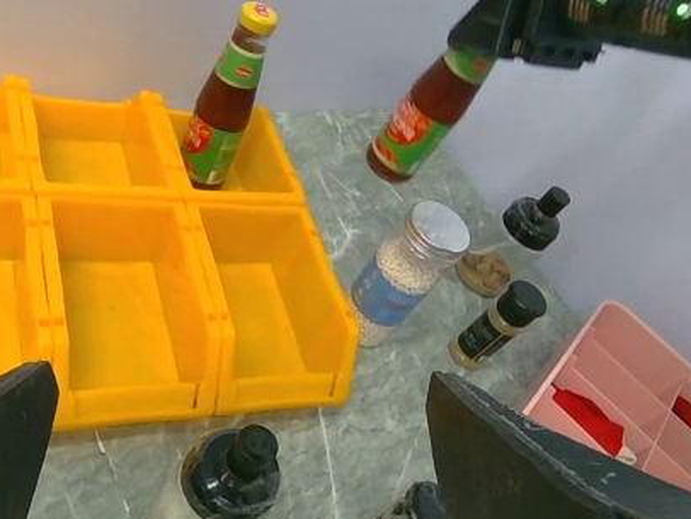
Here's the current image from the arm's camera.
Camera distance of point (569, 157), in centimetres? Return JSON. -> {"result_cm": 86}
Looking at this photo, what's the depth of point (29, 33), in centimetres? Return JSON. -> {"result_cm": 59}
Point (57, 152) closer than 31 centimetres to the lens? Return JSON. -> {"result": false}
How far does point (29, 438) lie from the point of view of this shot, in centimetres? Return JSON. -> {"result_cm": 12}
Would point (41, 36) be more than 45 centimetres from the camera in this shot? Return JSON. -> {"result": true}
